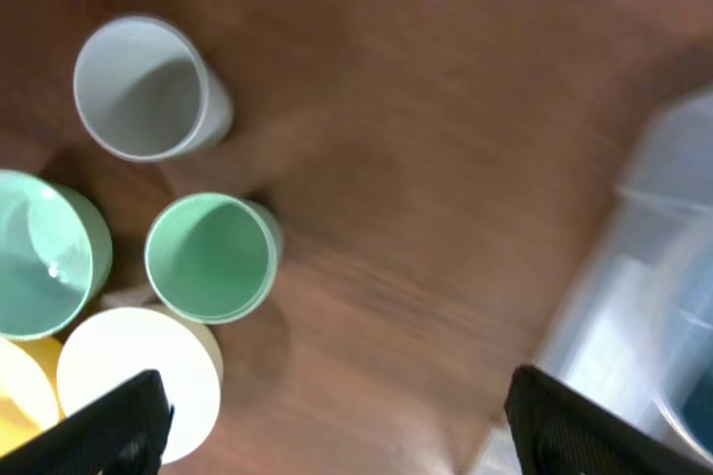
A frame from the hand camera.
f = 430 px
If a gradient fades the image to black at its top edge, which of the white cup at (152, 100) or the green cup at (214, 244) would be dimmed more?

the white cup

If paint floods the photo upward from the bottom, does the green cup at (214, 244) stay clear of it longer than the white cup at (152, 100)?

no

